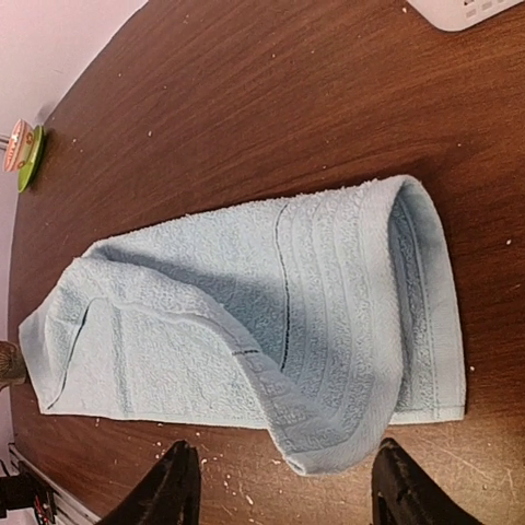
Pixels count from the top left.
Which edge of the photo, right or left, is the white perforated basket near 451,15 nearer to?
right
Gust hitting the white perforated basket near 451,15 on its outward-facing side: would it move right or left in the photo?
left
